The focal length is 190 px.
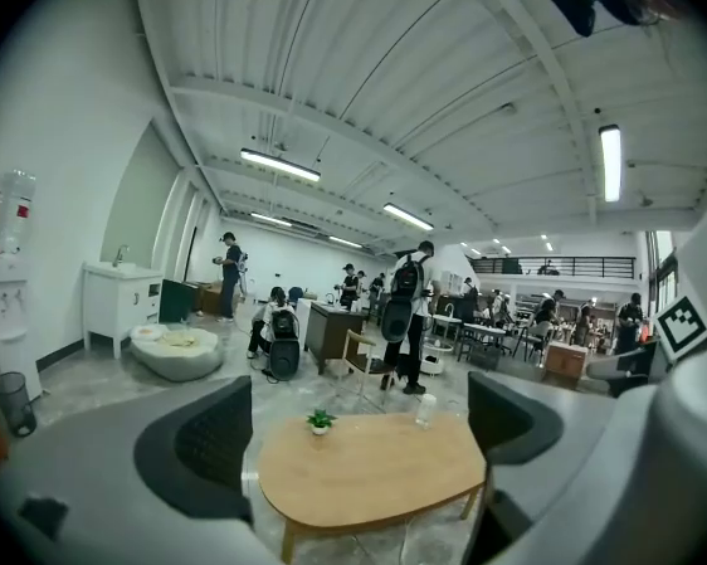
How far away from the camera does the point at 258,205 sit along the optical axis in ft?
14.875

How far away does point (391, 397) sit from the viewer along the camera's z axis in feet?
5.961

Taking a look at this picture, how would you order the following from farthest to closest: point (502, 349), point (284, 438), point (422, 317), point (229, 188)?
point (229, 188), point (502, 349), point (422, 317), point (284, 438)

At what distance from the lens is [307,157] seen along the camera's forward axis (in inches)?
104.51

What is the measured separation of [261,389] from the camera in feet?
4.973

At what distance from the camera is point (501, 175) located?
6.412 ft

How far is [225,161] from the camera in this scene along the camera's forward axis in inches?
113.46

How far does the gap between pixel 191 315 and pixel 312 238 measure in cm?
330.7

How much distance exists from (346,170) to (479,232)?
3119 mm

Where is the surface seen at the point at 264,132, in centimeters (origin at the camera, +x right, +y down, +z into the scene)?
(-124.8, -207.1, 212.5)

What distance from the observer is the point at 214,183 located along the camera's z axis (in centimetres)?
357.4

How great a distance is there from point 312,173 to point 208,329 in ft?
9.440

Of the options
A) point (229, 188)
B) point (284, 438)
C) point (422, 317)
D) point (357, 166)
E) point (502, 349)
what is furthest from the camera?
point (229, 188)

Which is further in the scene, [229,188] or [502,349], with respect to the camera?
[229,188]

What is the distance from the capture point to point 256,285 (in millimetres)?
4879

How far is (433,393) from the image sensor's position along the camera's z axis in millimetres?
1978

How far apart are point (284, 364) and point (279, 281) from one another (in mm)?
3390

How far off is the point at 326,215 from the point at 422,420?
4895 mm

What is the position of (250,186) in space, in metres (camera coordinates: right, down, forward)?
(-2.358, -2.186, 3.842)

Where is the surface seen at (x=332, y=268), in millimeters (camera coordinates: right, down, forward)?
(-548, -365, 4987)

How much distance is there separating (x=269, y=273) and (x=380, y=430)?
16.059 ft

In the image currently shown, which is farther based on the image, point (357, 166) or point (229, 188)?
point (229, 188)

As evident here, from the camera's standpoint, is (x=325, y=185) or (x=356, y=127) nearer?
(x=356, y=127)
